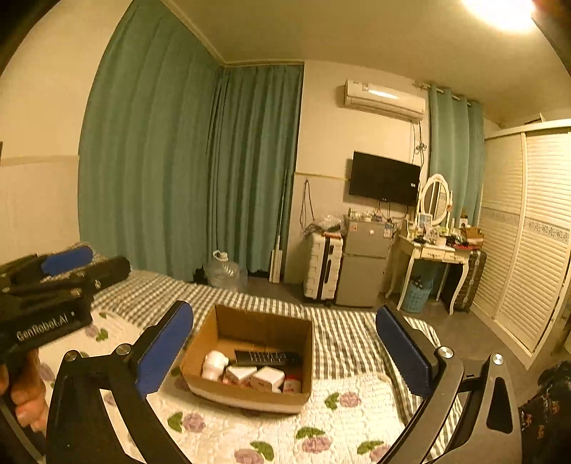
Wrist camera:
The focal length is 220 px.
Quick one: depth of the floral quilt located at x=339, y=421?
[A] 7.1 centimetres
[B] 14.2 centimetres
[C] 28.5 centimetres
C
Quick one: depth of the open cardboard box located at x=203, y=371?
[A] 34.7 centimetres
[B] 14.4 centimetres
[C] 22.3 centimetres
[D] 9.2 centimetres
A
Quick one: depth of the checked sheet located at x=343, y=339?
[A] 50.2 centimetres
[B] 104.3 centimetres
A
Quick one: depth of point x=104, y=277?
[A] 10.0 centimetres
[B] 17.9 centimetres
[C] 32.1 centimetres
A
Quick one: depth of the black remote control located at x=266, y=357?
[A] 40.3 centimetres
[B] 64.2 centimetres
A
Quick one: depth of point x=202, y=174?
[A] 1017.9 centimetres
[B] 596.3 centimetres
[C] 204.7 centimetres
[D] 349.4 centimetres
C
